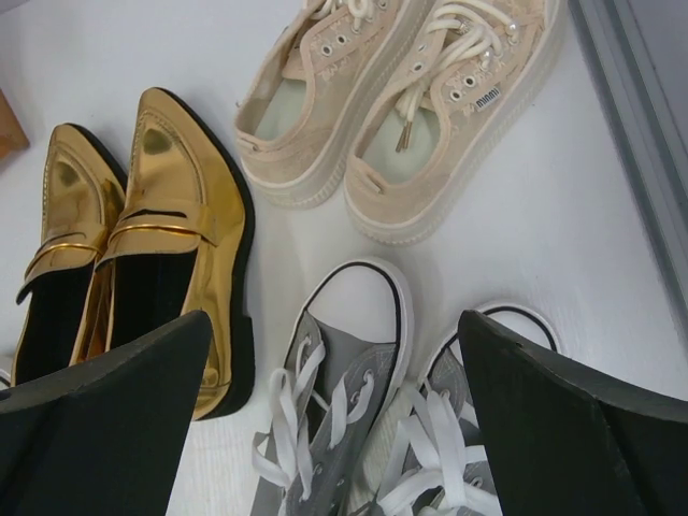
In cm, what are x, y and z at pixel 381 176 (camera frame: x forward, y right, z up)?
(26.9, 2.4, 5.4)

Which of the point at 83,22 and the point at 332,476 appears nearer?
the point at 332,476

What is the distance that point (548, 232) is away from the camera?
0.31 m

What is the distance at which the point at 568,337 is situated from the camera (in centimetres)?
28.9

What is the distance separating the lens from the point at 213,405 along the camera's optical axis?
309mm

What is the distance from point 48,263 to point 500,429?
343 mm

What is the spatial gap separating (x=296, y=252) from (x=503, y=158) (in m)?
0.18

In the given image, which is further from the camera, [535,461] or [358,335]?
[358,335]

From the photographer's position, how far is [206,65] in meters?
0.41

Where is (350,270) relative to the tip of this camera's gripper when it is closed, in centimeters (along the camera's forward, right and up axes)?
(15.7, 0.9, 1.4)

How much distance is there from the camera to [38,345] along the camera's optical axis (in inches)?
12.60

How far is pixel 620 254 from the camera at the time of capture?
0.961 feet

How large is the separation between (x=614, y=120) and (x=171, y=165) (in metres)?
0.34

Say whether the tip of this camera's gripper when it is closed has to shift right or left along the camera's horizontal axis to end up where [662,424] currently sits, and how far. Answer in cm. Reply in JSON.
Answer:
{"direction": "right", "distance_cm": 4.7}

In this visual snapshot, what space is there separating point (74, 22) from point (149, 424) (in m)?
0.55

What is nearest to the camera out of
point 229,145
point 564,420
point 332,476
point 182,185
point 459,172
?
point 564,420

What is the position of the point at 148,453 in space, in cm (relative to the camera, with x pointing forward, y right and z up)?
(10.1, -4.7, -4.6)

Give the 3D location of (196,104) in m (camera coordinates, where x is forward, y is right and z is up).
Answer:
(0.409, -0.144, 0.153)

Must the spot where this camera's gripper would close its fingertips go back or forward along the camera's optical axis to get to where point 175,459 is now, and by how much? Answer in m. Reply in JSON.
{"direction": "back", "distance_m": 0.031}

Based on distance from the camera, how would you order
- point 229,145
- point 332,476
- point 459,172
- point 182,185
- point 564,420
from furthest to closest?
point 229,145, point 182,185, point 459,172, point 332,476, point 564,420

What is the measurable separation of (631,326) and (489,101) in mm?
180

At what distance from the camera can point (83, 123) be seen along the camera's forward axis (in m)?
0.44

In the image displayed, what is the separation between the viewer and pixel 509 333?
116mm

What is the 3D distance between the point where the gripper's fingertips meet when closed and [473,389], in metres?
0.05

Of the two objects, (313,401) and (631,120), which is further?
(631,120)

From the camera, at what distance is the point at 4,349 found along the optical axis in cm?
42.4

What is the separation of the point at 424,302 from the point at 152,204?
0.713 feet
